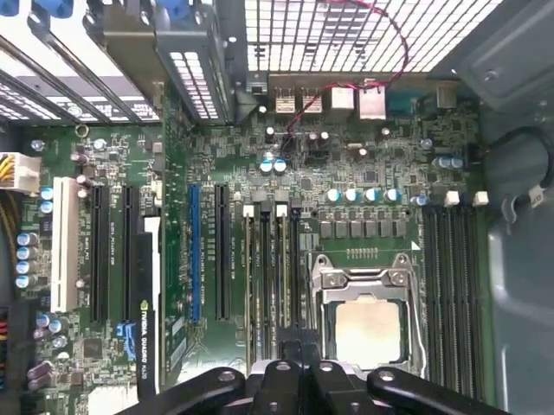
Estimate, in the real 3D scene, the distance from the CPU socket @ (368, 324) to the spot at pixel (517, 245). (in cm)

Estimated: 11.0 cm.

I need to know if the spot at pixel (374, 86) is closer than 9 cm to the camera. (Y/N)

N.

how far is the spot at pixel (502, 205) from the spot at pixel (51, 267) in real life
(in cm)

30.4 cm

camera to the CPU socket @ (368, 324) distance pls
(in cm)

22.8 cm or so.

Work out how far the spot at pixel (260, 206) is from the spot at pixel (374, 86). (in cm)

My estimate is 10.6 cm.

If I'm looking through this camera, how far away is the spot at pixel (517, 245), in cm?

That's 22.1 cm.

